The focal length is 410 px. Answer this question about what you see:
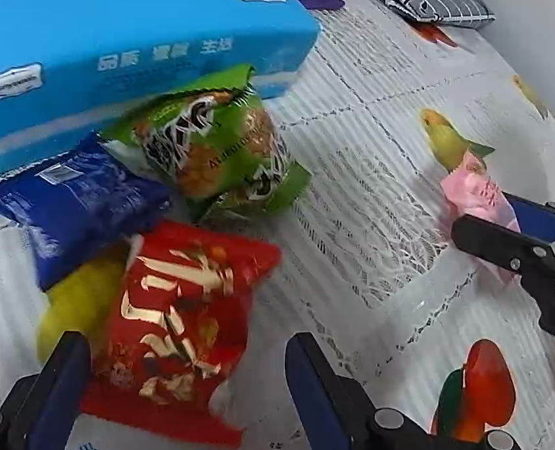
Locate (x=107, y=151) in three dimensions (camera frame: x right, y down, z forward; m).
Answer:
(-0.066, -0.030, 0.148)

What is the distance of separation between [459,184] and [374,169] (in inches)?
1.98

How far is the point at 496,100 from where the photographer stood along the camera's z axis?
1.128 feet

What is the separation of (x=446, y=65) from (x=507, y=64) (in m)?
0.19

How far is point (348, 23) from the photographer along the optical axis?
297 millimetres

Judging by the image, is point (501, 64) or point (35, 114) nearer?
point (35, 114)

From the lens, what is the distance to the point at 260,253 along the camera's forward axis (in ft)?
0.43

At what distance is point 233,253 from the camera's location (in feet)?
0.41

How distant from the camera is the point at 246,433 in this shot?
126mm

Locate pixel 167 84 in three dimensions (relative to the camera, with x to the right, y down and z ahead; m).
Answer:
(-0.042, -0.057, 0.151)

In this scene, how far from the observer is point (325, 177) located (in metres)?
0.20

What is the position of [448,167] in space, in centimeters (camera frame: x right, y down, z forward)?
(11.3, -3.7, 24.7)

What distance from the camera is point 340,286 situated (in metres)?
0.17

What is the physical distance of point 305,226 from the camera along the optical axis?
180mm

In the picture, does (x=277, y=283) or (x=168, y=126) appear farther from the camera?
(x=277, y=283)

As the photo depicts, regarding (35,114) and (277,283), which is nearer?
(35,114)

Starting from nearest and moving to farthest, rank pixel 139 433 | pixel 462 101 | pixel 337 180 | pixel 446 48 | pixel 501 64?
pixel 139 433 → pixel 337 180 → pixel 462 101 → pixel 446 48 → pixel 501 64

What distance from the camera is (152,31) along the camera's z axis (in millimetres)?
126

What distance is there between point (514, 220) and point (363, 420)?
0.16m

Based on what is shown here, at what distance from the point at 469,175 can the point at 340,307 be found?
101 millimetres

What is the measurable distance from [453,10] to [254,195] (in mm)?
386

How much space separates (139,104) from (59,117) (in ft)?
0.11

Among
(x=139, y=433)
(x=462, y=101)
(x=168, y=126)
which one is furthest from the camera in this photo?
(x=462, y=101)
